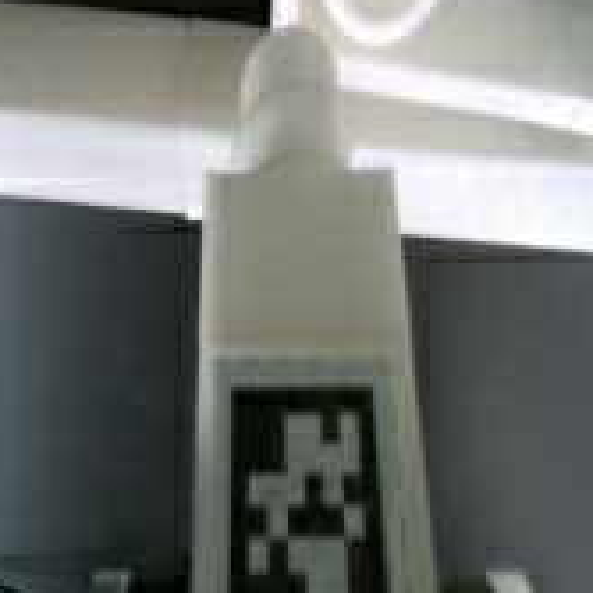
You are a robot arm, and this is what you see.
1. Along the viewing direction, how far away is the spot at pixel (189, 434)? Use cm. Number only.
29.5
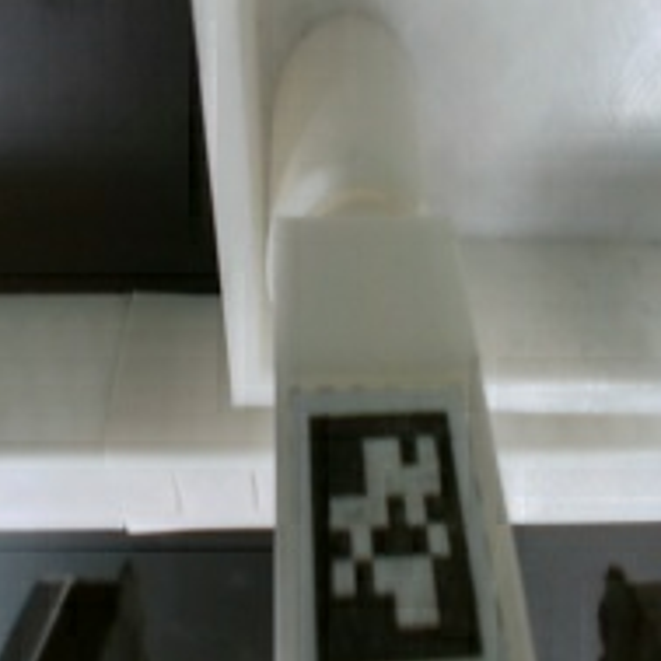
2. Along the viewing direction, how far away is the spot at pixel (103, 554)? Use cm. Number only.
21.7
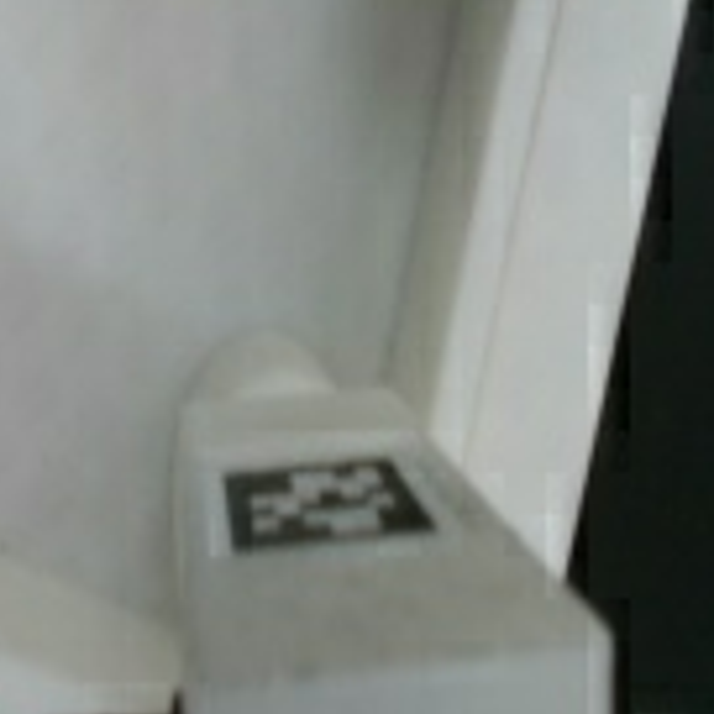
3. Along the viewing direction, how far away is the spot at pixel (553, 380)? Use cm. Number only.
13.3
